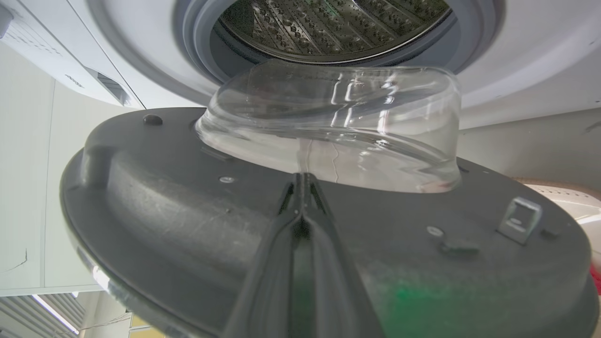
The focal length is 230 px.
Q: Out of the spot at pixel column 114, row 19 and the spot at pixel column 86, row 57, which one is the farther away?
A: spot at pixel column 86, row 57
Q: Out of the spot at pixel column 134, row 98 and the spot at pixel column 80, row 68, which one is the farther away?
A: spot at pixel column 134, row 98
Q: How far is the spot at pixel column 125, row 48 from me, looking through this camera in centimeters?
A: 24.2
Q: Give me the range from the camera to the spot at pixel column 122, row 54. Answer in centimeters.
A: 24.8
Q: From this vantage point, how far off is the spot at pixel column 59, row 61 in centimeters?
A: 25.5
